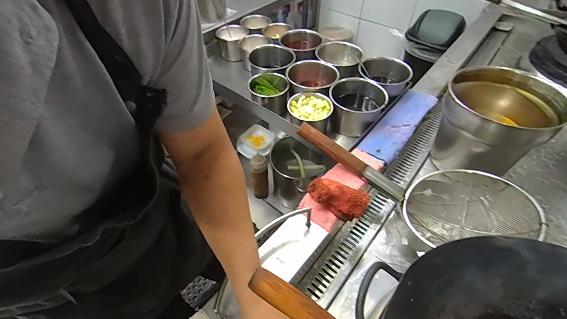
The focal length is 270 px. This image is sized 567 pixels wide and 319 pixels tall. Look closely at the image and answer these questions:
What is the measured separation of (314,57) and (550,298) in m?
0.780

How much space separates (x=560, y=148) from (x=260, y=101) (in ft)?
3.021

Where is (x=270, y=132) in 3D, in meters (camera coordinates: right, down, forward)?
(-0.068, -0.147, 1.450)

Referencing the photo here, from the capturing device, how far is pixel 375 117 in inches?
30.63

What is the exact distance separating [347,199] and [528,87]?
573 millimetres

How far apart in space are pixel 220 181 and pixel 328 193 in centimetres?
25.6

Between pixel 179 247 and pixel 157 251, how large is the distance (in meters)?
0.059

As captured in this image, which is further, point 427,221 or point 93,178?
point 427,221

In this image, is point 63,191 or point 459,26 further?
point 459,26

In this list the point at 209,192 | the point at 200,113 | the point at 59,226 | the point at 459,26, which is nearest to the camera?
the point at 59,226

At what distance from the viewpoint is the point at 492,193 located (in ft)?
1.958

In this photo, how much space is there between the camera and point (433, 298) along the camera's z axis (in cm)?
37.3

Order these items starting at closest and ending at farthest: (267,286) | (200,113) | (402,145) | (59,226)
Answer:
(59,226) < (267,286) < (200,113) < (402,145)

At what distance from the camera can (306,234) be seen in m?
0.548

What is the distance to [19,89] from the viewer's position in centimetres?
14.1

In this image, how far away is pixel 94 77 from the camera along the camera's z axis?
196 millimetres

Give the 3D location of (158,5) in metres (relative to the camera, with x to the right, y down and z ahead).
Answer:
(-0.096, -0.118, 0.207)

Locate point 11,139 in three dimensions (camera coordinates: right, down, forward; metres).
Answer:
(-0.147, -0.011, 0.146)

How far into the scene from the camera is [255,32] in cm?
102.8

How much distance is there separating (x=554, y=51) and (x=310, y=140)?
1043mm

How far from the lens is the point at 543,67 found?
941mm

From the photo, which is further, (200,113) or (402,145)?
(402,145)

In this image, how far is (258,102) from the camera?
805 mm
